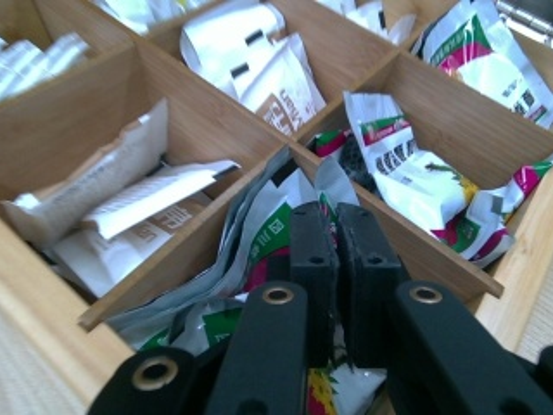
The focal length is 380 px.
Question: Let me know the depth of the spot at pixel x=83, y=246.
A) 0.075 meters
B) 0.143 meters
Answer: B

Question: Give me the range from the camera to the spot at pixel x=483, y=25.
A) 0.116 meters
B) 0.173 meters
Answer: B

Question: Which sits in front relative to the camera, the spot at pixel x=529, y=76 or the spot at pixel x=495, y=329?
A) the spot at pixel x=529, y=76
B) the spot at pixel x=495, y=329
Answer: B

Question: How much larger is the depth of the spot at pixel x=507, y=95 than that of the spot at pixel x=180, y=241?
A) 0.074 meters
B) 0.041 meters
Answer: A

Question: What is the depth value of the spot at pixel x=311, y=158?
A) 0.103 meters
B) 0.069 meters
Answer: A

